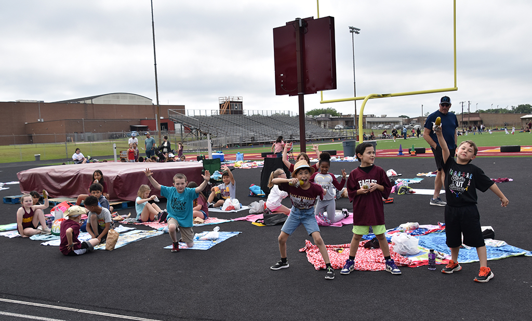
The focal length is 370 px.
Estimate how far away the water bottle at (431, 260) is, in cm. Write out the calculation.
Edges: (431, 248), (431, 270)
True size ~ 27.2 cm
Size in the image = 270 - 248 = 22 px
Distance from the camera = focal length * true size / size in the image = 370 * 27.2 / 22 = 457.5 cm
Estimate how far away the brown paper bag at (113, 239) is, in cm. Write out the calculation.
Edges: (114, 229), (108, 250)
True size ~ 37.0 cm
Size in the image = sqrt((114 - 108)**2 + (250 - 229)**2) = 22 px
Distance from the camera = focal length * true size / size in the image = 370 * 37.0 / 22 = 622.3 cm
